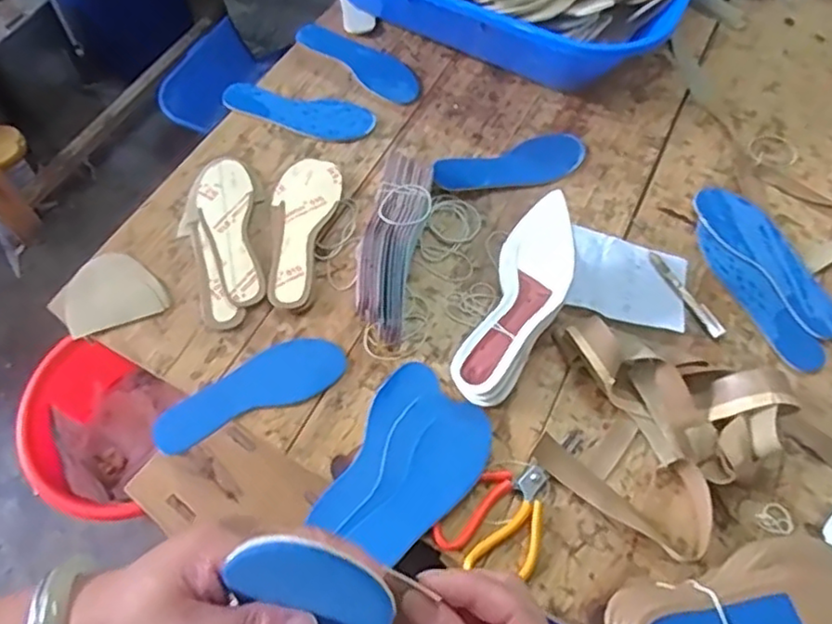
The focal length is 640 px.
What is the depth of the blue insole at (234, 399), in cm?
75.1
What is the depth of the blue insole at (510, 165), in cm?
92.8
